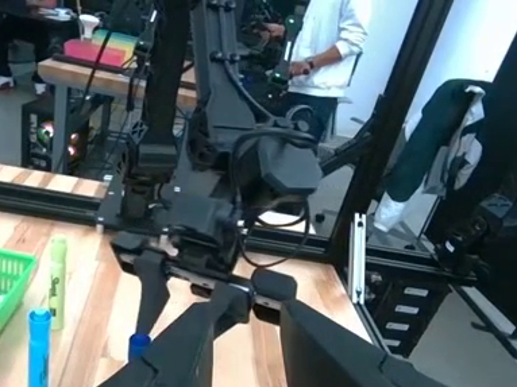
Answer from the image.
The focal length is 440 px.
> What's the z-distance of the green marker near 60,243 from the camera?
approx. 0.458 m
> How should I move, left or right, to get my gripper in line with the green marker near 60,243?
left
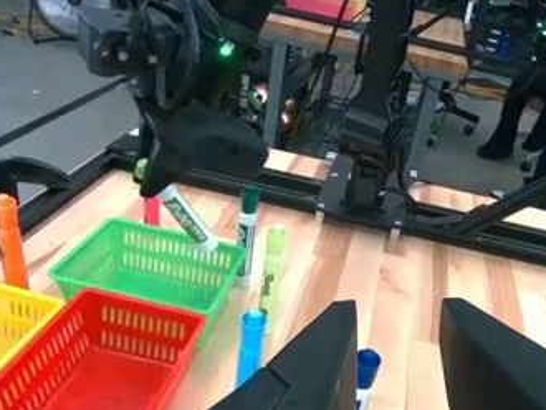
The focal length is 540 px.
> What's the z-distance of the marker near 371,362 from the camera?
approx. 0.363 m
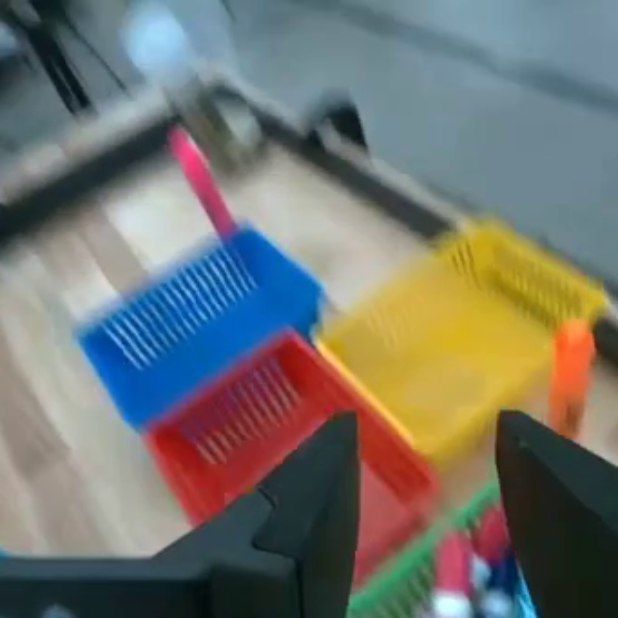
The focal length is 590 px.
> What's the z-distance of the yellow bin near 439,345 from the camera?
approx. 0.421 m
